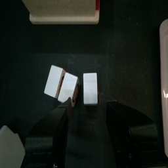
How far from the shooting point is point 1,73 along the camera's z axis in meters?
0.20

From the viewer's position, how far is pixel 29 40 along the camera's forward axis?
7.92 inches

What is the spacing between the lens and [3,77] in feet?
0.65

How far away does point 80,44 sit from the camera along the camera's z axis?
18.9cm

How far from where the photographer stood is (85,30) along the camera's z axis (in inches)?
7.53
